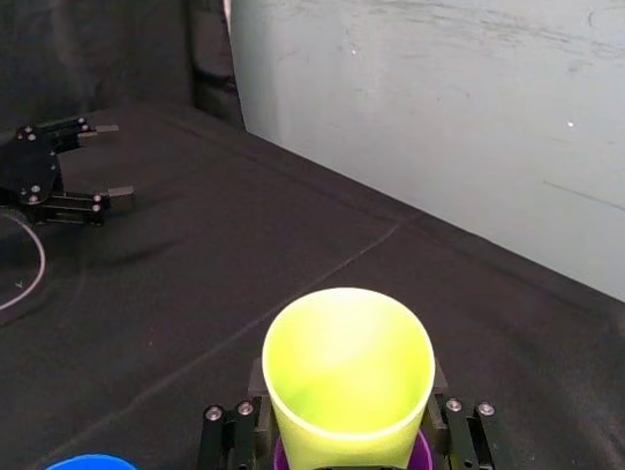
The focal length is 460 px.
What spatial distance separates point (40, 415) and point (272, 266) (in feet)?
0.68

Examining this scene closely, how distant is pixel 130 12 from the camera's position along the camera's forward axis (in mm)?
733

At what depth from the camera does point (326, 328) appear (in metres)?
0.18

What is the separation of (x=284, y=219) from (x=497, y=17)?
16.38 inches

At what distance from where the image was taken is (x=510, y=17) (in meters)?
0.60

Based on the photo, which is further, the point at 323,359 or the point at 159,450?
the point at 159,450

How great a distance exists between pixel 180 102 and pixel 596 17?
0.67 meters

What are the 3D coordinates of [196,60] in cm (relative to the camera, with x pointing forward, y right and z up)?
(83.4, -21.3, 32.1)

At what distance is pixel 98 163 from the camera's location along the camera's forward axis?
60.2cm

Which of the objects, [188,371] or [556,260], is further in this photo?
[556,260]

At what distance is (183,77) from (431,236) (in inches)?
23.33

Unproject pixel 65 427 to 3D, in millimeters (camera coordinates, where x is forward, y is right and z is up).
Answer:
(286, -156, -122)

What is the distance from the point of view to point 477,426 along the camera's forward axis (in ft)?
0.49

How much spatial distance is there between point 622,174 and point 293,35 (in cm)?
65.7

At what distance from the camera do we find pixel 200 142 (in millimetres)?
656

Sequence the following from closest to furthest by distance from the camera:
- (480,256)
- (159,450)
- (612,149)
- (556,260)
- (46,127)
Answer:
(159,450), (46,127), (480,256), (612,149), (556,260)

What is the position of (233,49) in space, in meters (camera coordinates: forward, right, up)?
(1.114, -0.194, 0.457)

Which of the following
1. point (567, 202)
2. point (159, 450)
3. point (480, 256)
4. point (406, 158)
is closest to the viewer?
point (159, 450)

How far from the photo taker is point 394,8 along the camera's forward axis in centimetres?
72.6

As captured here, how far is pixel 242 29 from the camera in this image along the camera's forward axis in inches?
41.51

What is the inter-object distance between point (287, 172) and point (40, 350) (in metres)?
0.34

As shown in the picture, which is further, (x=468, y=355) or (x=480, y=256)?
(x=480, y=256)

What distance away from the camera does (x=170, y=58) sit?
80.2 cm
